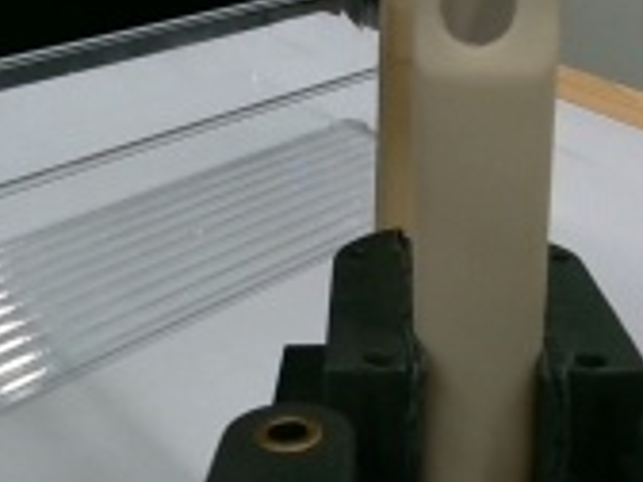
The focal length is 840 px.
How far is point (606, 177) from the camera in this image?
1.278 feet

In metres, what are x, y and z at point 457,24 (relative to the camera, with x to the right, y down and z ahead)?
(0.012, -0.019, 0.072)

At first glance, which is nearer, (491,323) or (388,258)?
(491,323)

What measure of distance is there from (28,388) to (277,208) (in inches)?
5.26

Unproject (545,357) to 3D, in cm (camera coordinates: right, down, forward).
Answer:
(2.1, 1.1, 7.8)

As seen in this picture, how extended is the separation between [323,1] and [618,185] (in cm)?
16.4

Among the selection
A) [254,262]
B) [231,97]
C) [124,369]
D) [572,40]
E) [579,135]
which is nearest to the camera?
[124,369]

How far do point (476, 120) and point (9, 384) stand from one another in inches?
9.34

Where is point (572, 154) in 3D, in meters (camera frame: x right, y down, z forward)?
(0.127, -0.043, 0.411)

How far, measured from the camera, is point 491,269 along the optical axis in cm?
7.5

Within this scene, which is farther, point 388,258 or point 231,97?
point 231,97

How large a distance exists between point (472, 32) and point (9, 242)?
0.291 metres

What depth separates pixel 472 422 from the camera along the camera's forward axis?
0.079 m

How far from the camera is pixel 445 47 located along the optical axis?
0.071 metres

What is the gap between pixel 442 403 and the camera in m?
0.079

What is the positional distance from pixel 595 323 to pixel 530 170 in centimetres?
2.1

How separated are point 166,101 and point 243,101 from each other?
0.038 m

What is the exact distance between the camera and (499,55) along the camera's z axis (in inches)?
2.76

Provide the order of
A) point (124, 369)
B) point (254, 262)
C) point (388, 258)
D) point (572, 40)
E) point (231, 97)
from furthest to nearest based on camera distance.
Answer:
point (572, 40) → point (231, 97) → point (254, 262) → point (124, 369) → point (388, 258)

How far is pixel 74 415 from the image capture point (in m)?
0.263

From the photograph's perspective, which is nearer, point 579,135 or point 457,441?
point 457,441

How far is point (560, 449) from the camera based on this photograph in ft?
0.246

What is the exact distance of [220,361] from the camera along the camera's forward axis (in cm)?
28.3
